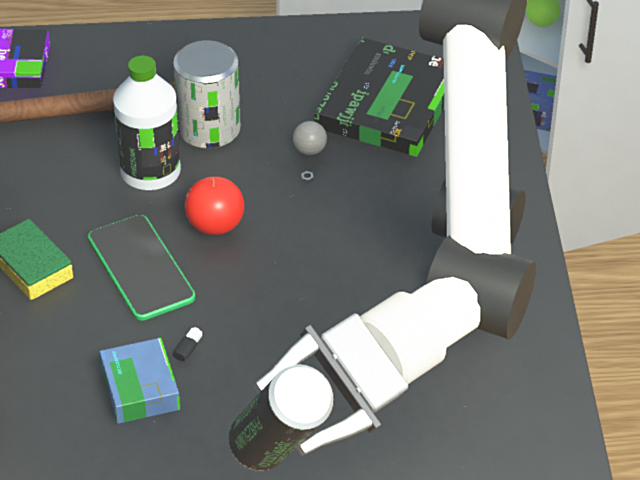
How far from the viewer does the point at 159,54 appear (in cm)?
239.5

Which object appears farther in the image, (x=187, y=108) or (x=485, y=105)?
(x=187, y=108)

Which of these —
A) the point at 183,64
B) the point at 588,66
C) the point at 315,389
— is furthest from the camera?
the point at 588,66

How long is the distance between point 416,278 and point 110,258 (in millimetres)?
339

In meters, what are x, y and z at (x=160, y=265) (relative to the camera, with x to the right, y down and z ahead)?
(-0.176, 0.028, 2.128)

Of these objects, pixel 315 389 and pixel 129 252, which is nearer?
pixel 315 389

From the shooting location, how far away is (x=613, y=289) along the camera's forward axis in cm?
340.5

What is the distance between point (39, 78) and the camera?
7.669 feet

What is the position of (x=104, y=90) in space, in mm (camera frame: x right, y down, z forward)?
(-258, -179, 2311)

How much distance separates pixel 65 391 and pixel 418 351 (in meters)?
0.538

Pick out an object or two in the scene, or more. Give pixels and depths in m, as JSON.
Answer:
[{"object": "ball", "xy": [309, 138], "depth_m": 2.238}, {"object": "box", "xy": [385, 97], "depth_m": 2.300}]

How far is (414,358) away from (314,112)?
30.09 inches

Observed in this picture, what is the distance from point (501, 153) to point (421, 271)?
0.456 metres

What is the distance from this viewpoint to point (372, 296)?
6.912 feet

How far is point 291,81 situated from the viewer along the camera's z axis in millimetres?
2360

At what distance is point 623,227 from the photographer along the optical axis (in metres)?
3.475

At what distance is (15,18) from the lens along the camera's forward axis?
3.935m

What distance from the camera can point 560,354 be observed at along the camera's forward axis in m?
2.048
